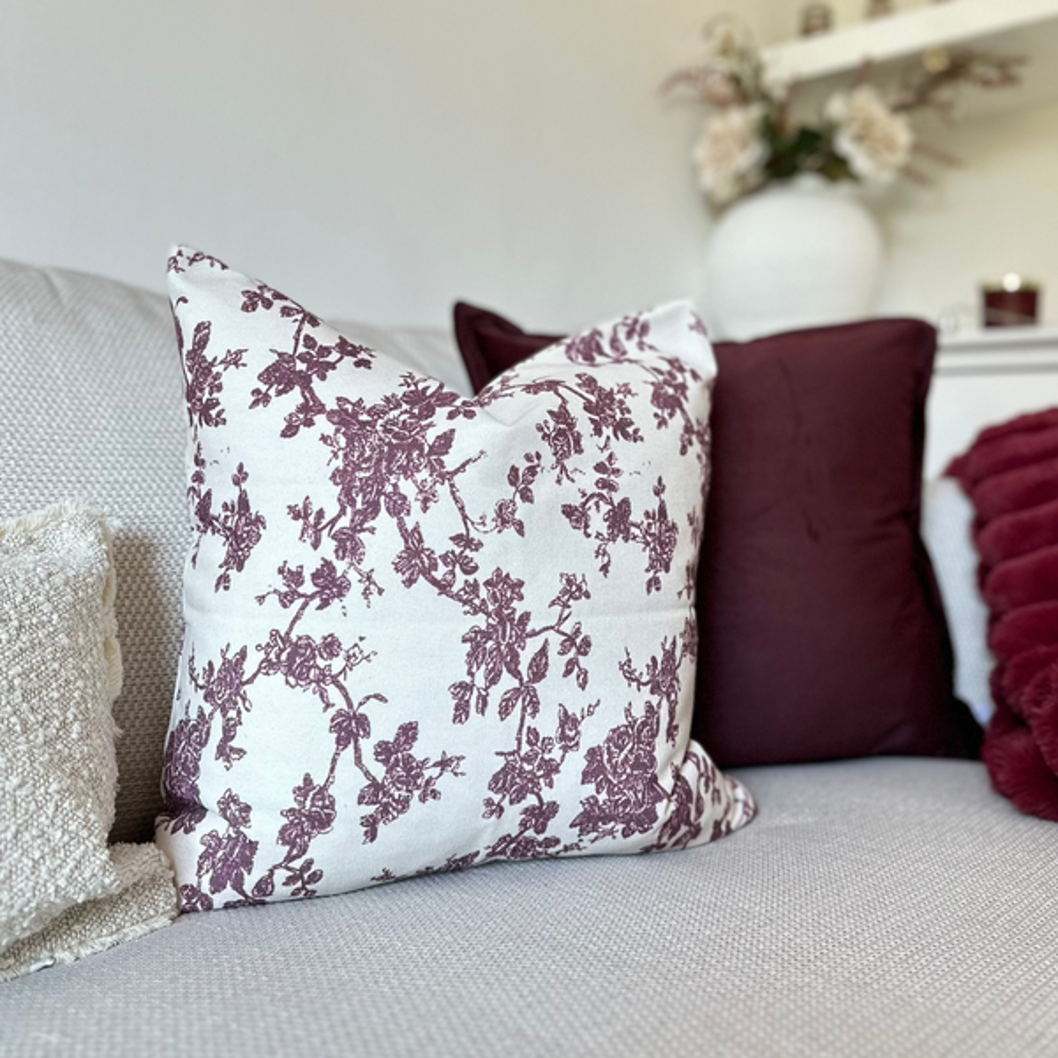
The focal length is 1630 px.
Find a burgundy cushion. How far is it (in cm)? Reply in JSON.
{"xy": [808, 547], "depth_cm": 153.1}
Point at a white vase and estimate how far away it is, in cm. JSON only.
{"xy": [792, 260], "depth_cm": 223.5}
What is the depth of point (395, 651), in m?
1.260
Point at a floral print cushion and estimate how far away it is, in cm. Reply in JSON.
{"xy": [432, 603], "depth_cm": 126.8}
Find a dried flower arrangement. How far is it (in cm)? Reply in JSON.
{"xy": [827, 140], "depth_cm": 229.5}
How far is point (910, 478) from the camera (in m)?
1.602
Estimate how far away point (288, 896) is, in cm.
127.0
